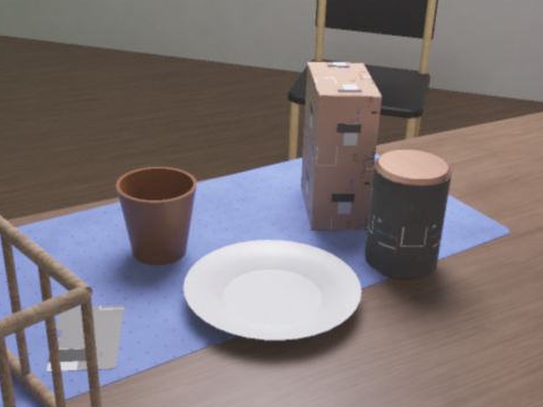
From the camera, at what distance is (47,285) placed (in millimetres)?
515

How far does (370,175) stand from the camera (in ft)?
2.64

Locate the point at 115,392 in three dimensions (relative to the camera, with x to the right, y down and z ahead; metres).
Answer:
(-0.119, 0.146, 0.601)

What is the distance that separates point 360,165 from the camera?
798mm

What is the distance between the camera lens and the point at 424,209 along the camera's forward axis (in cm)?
71.1

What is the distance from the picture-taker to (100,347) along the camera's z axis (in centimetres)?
64.6

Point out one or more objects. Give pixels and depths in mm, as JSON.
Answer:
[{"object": "can", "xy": [407, 213], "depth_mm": 712}, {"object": "plate", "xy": [272, 289], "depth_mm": 722}]

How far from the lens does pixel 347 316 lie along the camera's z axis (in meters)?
0.67

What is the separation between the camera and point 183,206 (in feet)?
2.41

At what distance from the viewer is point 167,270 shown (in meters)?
0.75

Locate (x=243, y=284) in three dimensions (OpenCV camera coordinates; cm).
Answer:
(-2.6, 7.6, 72.9)
